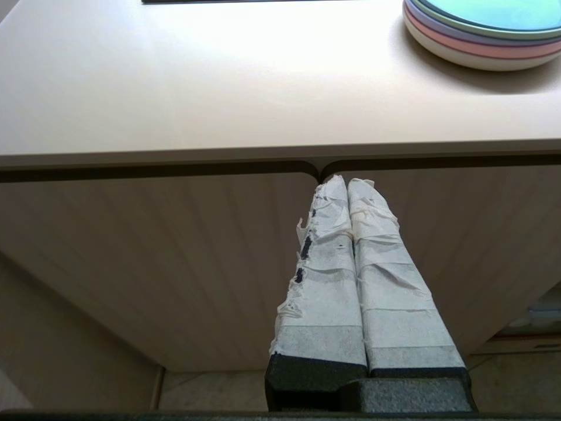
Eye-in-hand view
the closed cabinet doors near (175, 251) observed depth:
51.0 cm
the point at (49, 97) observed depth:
42.2 cm
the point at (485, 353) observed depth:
106.0 cm
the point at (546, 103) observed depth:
36.4 cm
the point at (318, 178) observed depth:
38.7 cm
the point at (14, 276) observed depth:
60.9 cm
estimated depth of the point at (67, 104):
41.3 cm
